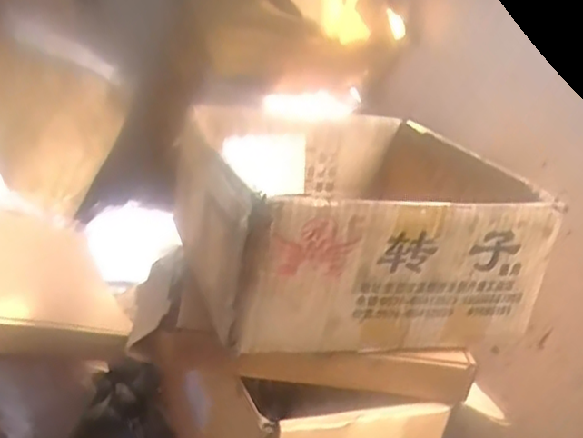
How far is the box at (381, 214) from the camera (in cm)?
66.9
